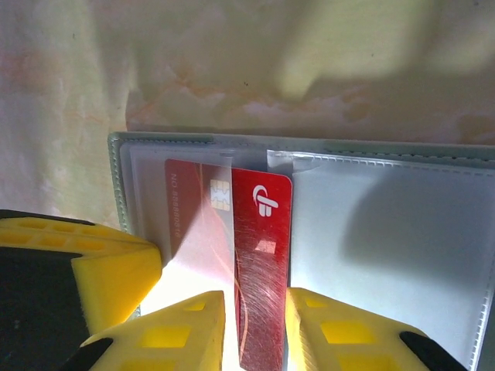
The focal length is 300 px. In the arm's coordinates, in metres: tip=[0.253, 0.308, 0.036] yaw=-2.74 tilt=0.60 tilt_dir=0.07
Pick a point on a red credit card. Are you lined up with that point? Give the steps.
Red credit card: pixel (263, 256)
Going straight down, the gripper lands at: (278, 281)
Offset right in the picture ≈ -0.005 m
Offset up in the picture ≈ 0.009 m
Picture right, in the arm's axes = (cos(yaw), sin(yaw)) = (cos(-2.74), sin(-2.74)) = (-0.920, -0.391)
Picture up, in the arm's axes = (-sin(yaw), cos(yaw)) = (0.391, -0.920)
Move = offset right · picture right + offset up · picture up = -0.005 · (-0.920, -0.391) + 0.009 · (0.391, -0.920) = (0.008, -0.006) m
Target = tip + move = (0.253, 0.308) + (0.008, -0.006) = (0.261, 0.302) m
Distance to move = √(0.008² + (-0.006)²) = 0.010 m
Lined up (within 0.02 m)? 0.010 < 0.02, so yes
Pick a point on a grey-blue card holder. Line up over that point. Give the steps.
Grey-blue card holder: pixel (387, 247)
Going straight down, the gripper lands at: (278, 281)
Offset right in the picture ≈ 0.034 m
Offset up in the picture ≈ 0.020 m
Picture right, in the arm's axes = (cos(yaw), sin(yaw)) = (cos(-2.74), sin(-2.74)) = (-0.920, -0.391)
Picture up, in the arm's axes = (-sin(yaw), cos(yaw)) = (0.391, -0.920)
Move = offset right · picture right + offset up · picture up = 0.034 · (-0.920, -0.391) + 0.020 · (0.391, -0.920) = (-0.023, -0.032) m
Target = tip + move = (0.253, 0.308) + (-0.023, -0.032) = (0.230, 0.276) m
Distance to move = √((-0.023)² + (-0.032)²) = 0.039 m
Already lined up (within 0.02 m)? 0.039 ≥ 0.02, so no
